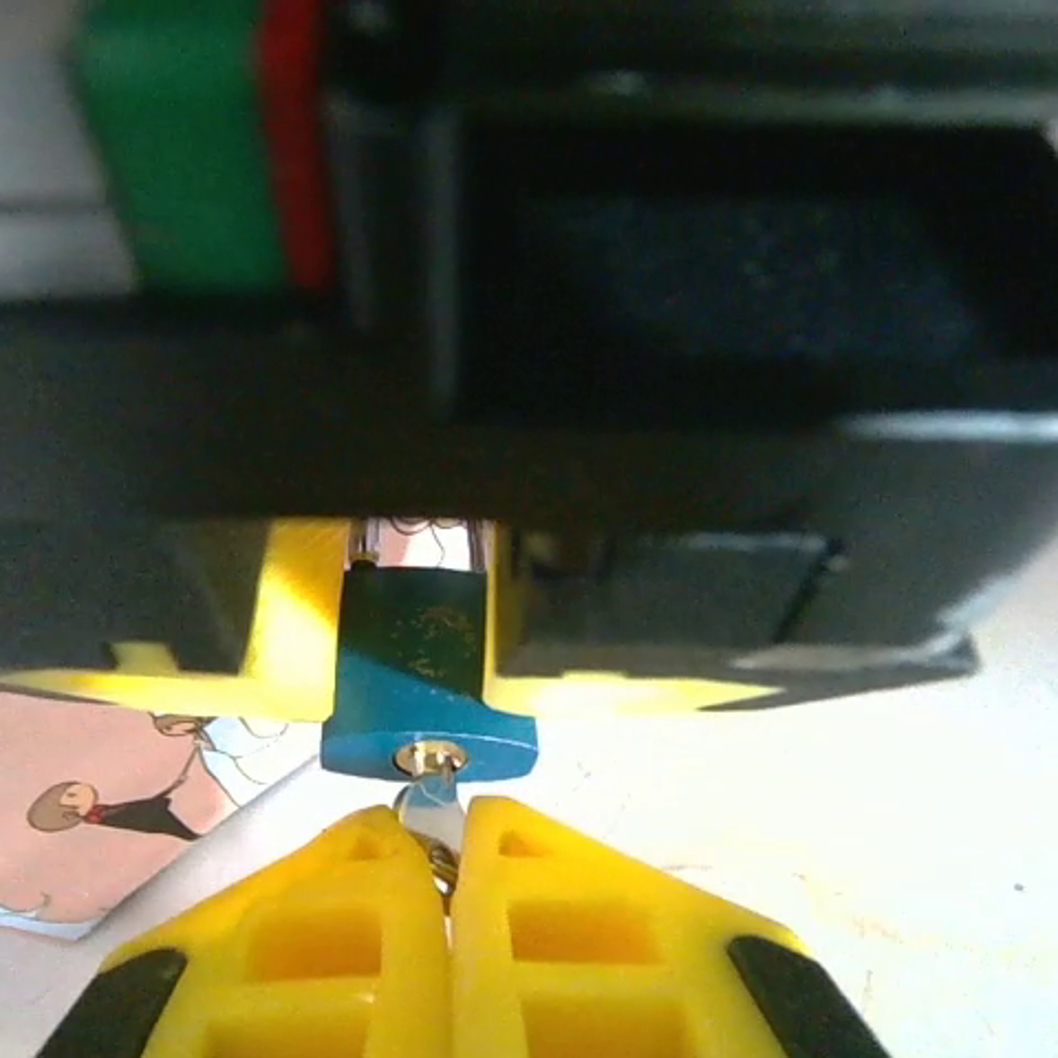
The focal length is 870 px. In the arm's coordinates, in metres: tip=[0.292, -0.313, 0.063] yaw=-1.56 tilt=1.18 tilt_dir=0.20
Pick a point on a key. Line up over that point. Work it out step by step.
Key: at (435, 801)
Spot straight below the gripper: (456, 850)
Offset right in the image ≈ 0.002 m
Offset up in the image ≈ 0.001 m
Image right, in the arm's axes = (cos(yaw), sin(yaw)) = (cos(-1.56), sin(-1.56)) = (0.011, -1.000)
Image up, in the arm's axes = (-sin(yaw), cos(yaw)) = (1.000, 0.011)
Move = offset right × image right + offset up × image up = 0.002 × (0.011, -1.000) + 0.001 × (1.000, 0.011) = (0.001, -0.002) m
New position = tip + move = (0.292, -0.313) + (0.001, -0.002) = (0.293, -0.315) m
Length of the move = √(0.001² + (-0.002)²) = 0.002 m
Lined up before moving (within 0.02 m)? 0.002 < 0.02, so yes
